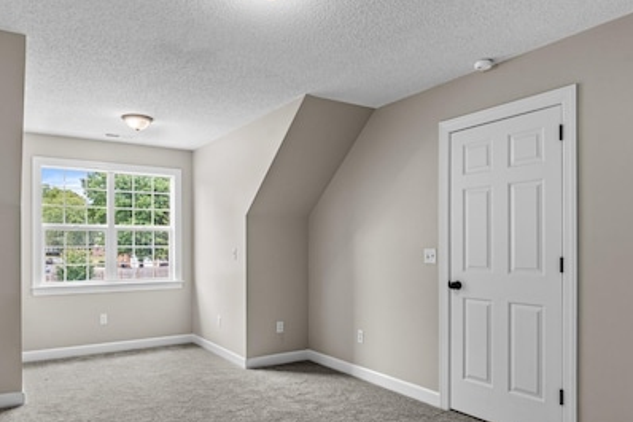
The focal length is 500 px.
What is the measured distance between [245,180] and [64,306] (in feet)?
8.11

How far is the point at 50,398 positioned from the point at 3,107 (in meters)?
2.28

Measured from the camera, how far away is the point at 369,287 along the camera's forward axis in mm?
4572

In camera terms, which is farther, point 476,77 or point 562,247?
point 476,77

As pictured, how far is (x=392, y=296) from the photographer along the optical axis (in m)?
4.33

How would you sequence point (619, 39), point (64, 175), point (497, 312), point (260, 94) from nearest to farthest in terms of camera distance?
1. point (619, 39)
2. point (497, 312)
3. point (260, 94)
4. point (64, 175)

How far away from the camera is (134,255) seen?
592 centimetres

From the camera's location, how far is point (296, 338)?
17.3 ft

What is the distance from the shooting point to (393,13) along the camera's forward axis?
279 cm

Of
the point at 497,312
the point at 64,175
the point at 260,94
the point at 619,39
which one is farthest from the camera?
the point at 64,175

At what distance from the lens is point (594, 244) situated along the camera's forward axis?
9.71ft

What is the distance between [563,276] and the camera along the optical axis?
3.08 metres

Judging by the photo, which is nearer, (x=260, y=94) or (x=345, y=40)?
(x=345, y=40)

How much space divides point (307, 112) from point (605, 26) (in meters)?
2.18

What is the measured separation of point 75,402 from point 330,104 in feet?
10.6

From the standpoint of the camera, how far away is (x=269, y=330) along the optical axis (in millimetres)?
5111

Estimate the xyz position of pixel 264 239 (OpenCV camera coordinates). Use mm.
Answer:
(-545, 309, 5163)

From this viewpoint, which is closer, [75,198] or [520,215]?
[520,215]

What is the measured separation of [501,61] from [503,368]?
2.08m

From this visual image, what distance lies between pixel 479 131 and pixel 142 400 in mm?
3302

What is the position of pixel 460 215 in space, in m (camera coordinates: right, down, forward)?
(1.06, 0.05, 3.74)

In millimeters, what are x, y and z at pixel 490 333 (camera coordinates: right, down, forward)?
(1220, 869, 3501)

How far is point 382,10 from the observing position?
275cm
